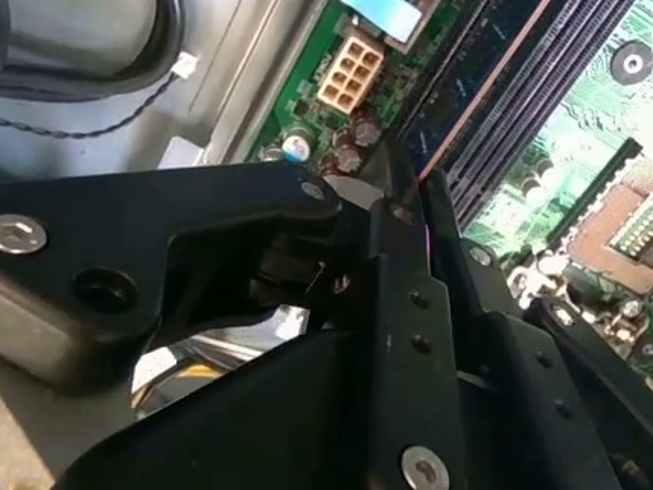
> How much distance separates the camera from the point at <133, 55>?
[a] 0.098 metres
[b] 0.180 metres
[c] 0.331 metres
b
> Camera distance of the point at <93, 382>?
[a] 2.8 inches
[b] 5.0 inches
a
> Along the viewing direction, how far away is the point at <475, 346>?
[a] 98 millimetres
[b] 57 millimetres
a
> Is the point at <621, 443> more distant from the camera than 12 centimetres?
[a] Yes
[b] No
b
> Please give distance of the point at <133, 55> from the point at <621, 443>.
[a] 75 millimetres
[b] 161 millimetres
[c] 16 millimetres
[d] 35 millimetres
b
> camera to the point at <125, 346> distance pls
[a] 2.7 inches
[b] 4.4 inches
a
